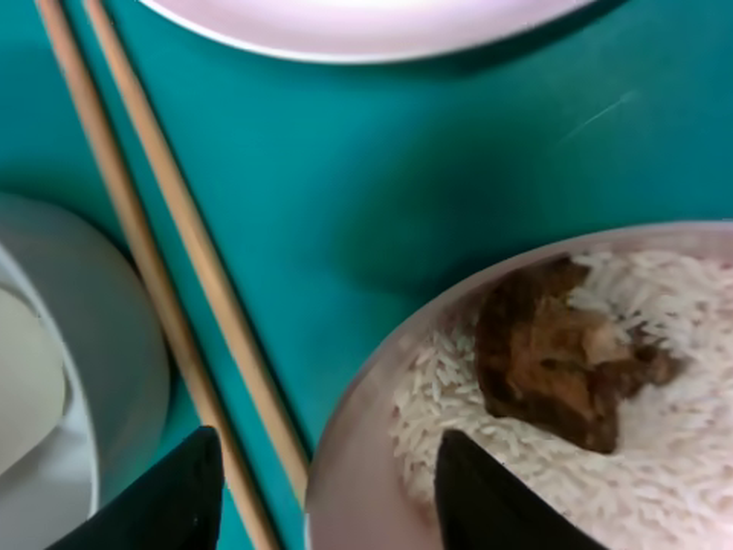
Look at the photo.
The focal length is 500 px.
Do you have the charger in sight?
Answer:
no
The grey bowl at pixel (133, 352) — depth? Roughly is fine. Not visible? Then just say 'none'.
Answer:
12 cm
